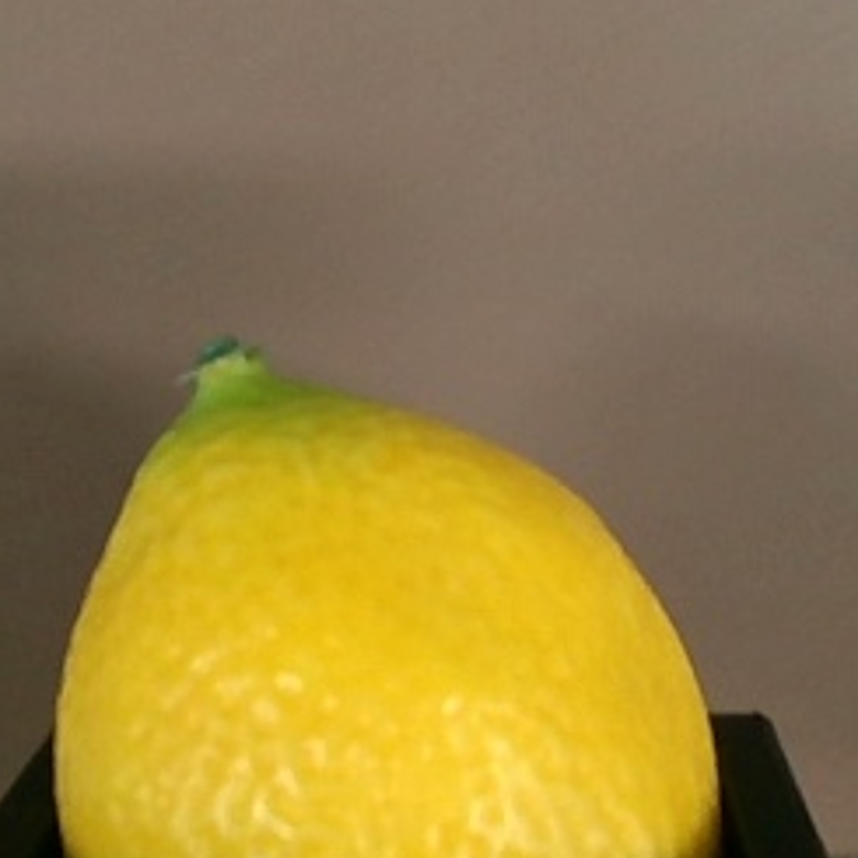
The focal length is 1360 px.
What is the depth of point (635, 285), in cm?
25.1
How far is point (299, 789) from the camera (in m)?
0.11
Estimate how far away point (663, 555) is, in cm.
25.9
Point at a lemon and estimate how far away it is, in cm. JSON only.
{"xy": [383, 761], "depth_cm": 11.5}
